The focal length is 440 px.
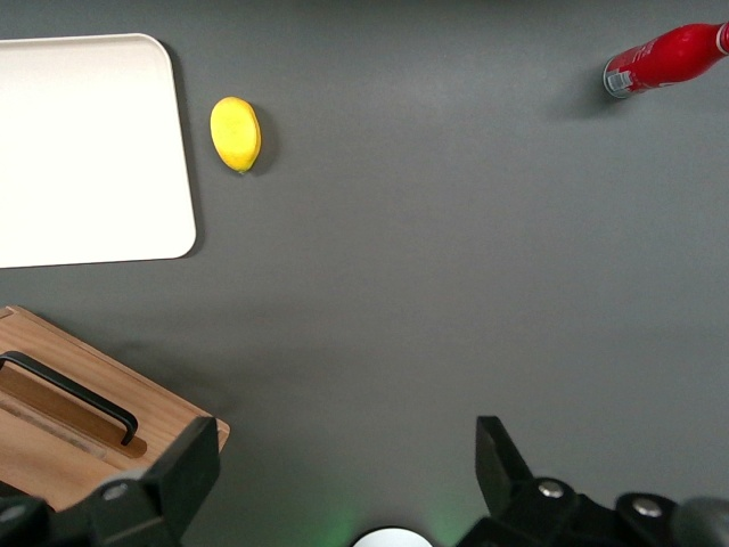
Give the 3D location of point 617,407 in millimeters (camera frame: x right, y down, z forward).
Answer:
(371, 200, 651)

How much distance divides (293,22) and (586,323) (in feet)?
1.81

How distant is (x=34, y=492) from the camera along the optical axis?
39.7cm

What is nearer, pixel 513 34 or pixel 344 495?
pixel 513 34

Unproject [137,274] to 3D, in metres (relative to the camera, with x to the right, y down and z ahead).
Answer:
(-0.313, 0.000, 0.587)

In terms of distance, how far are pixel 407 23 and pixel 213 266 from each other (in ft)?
1.28

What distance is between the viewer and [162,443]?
1.748 ft

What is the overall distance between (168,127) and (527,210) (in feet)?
1.55

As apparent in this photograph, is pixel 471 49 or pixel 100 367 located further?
pixel 100 367

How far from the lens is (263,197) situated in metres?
0.57

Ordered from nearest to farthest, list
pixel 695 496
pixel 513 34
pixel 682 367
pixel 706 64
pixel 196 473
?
pixel 196 473, pixel 706 64, pixel 513 34, pixel 682 367, pixel 695 496

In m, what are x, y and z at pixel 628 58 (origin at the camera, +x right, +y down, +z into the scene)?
(0.290, -0.242, 0.488)

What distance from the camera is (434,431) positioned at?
65.2 centimetres

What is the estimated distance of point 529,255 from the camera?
59.4 cm

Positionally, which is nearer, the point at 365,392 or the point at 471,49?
the point at 471,49

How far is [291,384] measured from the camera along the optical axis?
0.63 m

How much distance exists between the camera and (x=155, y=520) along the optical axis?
81 mm

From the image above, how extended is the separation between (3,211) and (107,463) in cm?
35.5

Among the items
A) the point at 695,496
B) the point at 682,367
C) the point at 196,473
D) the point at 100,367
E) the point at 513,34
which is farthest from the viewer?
the point at 695,496

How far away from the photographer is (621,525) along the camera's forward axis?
0.09m

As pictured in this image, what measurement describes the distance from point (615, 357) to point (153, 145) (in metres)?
0.69

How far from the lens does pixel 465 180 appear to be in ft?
1.87

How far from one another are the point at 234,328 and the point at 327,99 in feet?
1.08
